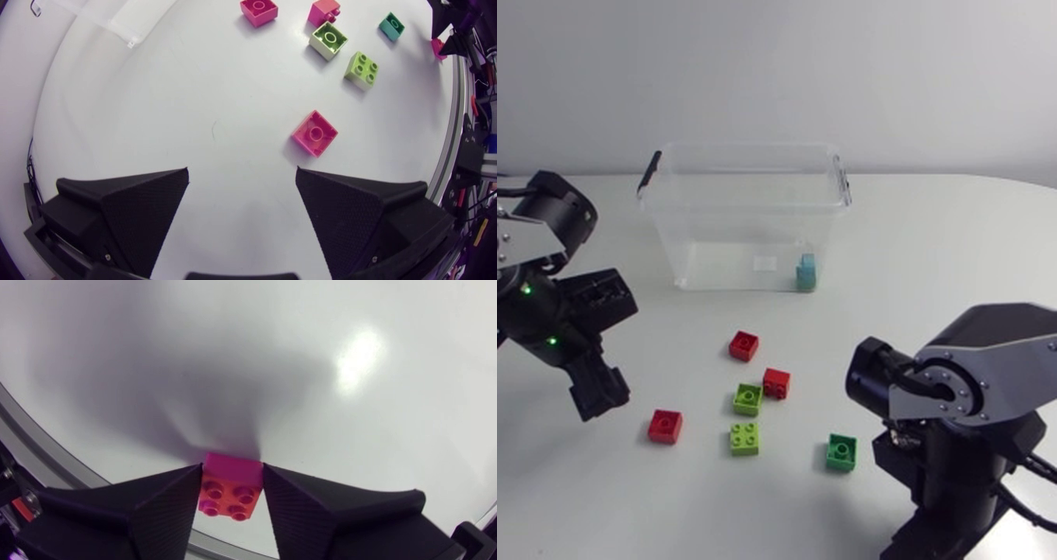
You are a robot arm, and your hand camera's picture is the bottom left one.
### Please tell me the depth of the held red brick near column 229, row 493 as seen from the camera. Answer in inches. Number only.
5.2

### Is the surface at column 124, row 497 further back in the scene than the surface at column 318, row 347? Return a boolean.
false

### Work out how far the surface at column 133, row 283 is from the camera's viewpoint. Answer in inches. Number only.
2.9

